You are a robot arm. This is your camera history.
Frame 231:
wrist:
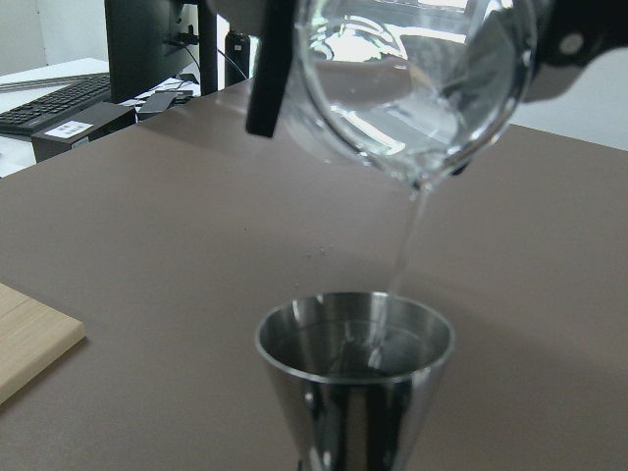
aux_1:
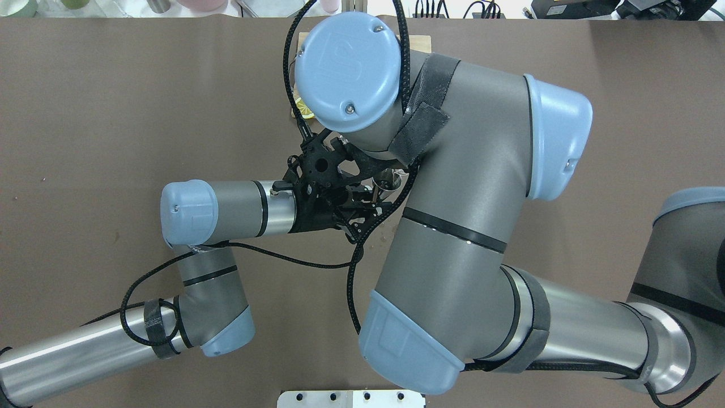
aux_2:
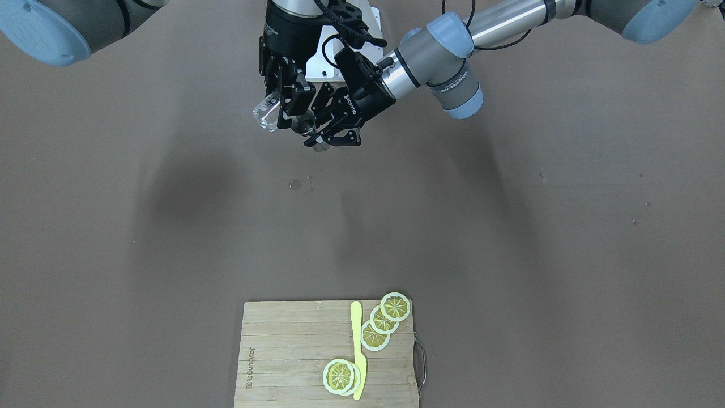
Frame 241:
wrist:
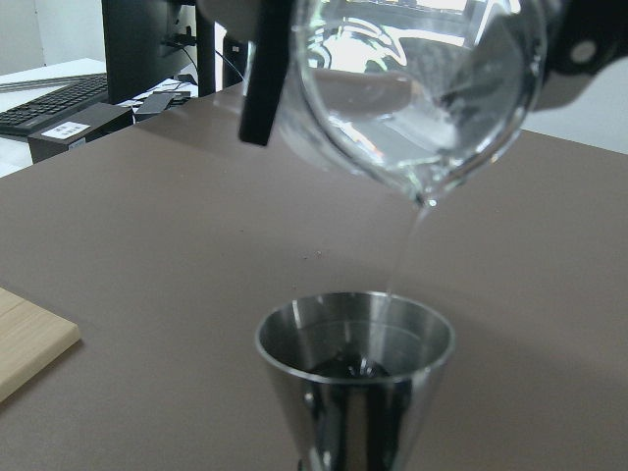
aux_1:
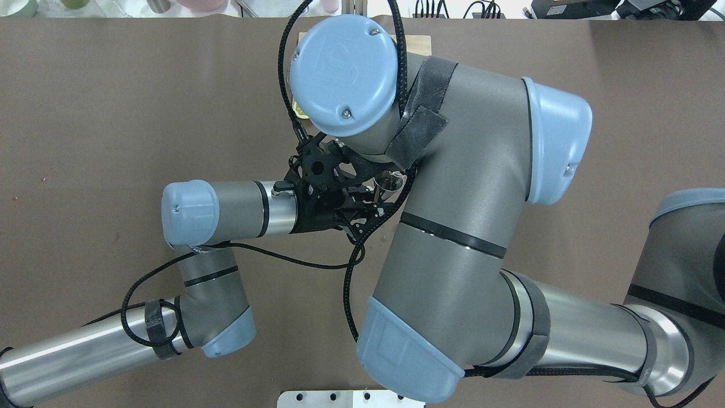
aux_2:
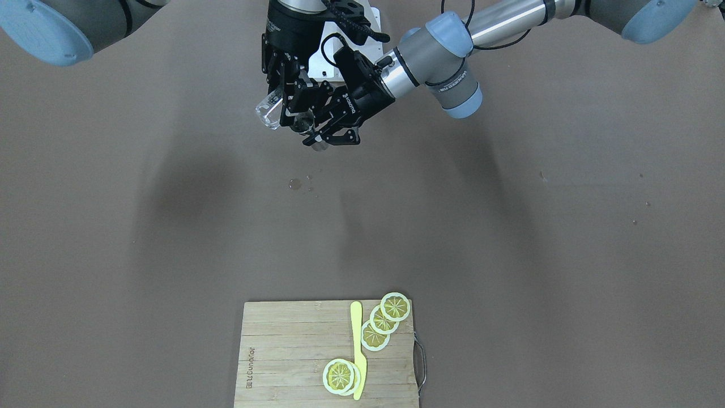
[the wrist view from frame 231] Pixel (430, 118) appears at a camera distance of 9.3 cm.
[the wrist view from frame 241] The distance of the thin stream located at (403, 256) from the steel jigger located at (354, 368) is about 39.8 cm.
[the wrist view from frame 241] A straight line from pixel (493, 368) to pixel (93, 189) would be 54.7 cm long.
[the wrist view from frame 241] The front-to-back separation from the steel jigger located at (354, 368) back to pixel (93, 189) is 42.2 cm.
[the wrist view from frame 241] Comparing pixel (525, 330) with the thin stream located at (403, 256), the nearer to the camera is pixel (525, 330).
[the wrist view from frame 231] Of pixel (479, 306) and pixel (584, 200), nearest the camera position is pixel (479, 306).
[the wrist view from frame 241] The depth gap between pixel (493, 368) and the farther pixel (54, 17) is 150.1 cm.
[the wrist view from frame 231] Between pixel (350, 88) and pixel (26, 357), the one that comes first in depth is pixel (350, 88).
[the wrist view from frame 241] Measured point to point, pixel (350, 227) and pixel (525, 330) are 25.3 cm apart.
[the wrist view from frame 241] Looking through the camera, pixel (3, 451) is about 31.8 cm away.
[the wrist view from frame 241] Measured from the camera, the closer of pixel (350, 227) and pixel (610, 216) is pixel (350, 227).
